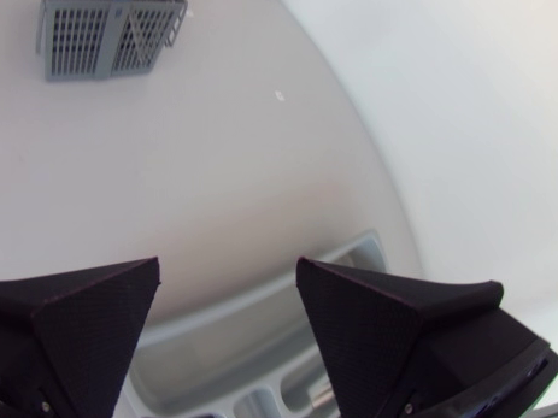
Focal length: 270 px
Estimate the camera's range to pixel 40,166. (Unit: metres)
0.183m
I'd like the distance from the camera to pixel 338,40. (Unit: metres)
0.610m
depth from camera for pixel 160,376
(Unit: metres)
0.199m
In this picture, how far from the camera is pixel 291,402 (metres)?
0.233m
Is pixel 159,402 set back farther from the camera than pixel 459,217?
nope
How far into the scene is pixel 156,18, counting from the camera (metres)?
0.210m
